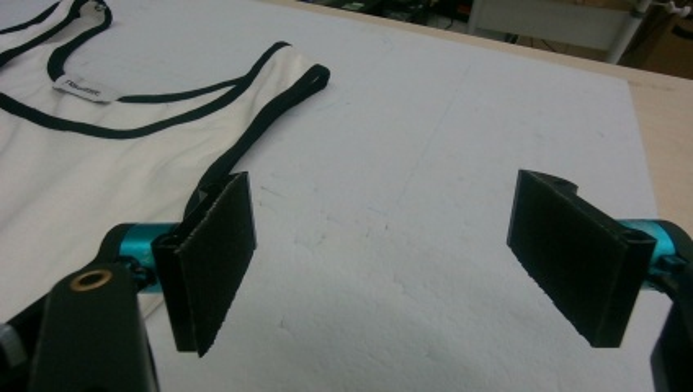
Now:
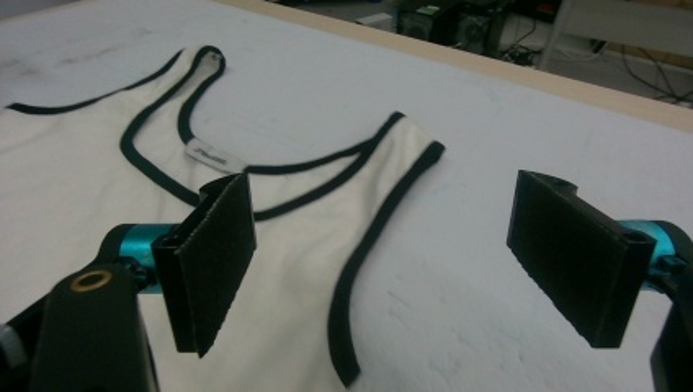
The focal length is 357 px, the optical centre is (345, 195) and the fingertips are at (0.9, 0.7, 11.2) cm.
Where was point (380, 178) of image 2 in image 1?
[259, 93]
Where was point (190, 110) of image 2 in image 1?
[66, 55]
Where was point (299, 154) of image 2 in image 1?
[184, 86]
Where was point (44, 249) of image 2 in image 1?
out of view
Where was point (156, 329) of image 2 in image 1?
out of view
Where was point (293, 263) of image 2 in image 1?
[161, 167]
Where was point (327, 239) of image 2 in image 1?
[201, 146]
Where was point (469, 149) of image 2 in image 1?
[358, 77]
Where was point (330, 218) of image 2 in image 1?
[207, 131]
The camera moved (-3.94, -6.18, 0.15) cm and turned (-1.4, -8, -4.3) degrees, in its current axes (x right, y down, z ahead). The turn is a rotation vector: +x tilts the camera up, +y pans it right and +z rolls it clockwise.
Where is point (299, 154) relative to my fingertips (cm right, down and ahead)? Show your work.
Same point in image 1: (184, 86)
Lens distortion: small
Without the rotation = (184, 86) rotated by (1.4, 8, 4.3) degrees = (248, 73)
Parallax in y = 73 - 154 = -81 px
Pixels from centre = 73 - 195 = -122 px
Depth = (focal length * move down - pixels from centre * move ahead) / parallax = (357 * (-6.18) - (-122) * 0.15) / (-81) = (-2206.26 - (-18.3)) / (-81) = -2187.96 / (-81) = 27.0 cm
Right of the camera = (x - centre x) * depth / focal length = (299 - 345) * 27.0 / 357 = -3.5 cm
Down from the camera = (y - centre y) * depth / focal length = (154 - 195) * 27.0 / 357 = -3.1 cm
From the fingertips = (right, down, depth) - fingertips = (-3.5, -3.1, 27.0) - (0.9, 0.7, 11.2) = (-4.4, -3.8, 15.8) cm
Between the fingers? no
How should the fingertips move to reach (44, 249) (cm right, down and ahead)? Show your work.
Same point in image 1: out of view, so can't triangulate
Estimated depth ~ 20.0 cm
Right of the camera ~ -17.1 cm
Down from the camera ~ 3.0 cm
From the fingertips = (right, down, depth) - fingertips = (-17.1, 3.0, 20.0) - (0.9, 0.7, 11.2) = (-18.0, 2.3, 8.8) cm
Between the fingers? no
